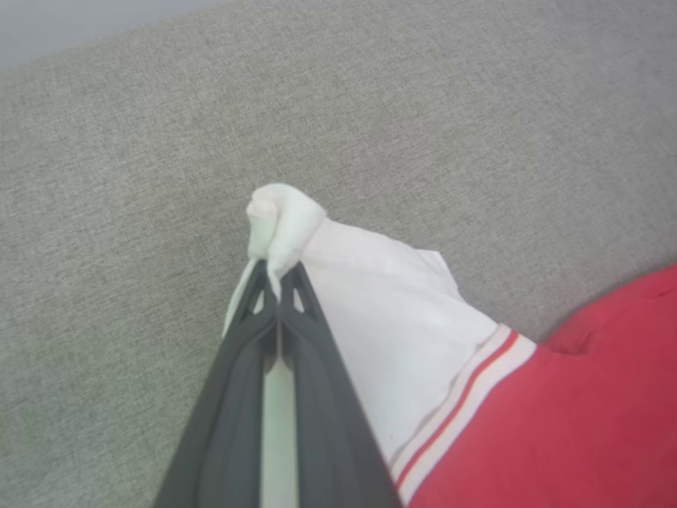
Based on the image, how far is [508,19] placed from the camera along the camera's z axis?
9.86 inches

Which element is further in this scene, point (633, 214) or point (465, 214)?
point (633, 214)

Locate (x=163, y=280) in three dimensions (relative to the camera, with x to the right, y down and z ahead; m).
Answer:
(-0.080, 0.012, 0.151)

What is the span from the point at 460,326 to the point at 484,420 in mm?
46

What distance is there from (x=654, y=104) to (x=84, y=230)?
378 millimetres

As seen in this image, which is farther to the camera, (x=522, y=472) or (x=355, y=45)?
(x=355, y=45)

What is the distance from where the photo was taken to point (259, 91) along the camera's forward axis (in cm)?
18.8

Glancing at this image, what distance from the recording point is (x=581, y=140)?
0.234 meters

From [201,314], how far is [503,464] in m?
0.156

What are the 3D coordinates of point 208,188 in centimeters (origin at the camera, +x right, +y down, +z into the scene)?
(-6.5, -3.3, 16.6)

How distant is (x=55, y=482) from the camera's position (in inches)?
4.89

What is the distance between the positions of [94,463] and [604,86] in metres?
0.371

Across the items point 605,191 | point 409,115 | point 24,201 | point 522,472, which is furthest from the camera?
point 605,191

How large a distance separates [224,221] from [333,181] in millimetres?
61

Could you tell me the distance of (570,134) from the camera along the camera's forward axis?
23.3 cm

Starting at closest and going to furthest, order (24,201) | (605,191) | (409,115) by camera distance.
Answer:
1. (24,201)
2. (409,115)
3. (605,191)

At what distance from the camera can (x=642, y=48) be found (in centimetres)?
27.8

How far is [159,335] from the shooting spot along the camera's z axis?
0.145m

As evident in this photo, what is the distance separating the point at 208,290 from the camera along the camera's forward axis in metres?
0.155

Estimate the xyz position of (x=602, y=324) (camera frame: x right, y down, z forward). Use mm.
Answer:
(141, 38, 201)

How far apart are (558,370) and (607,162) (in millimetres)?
139

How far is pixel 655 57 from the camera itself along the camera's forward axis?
280 mm
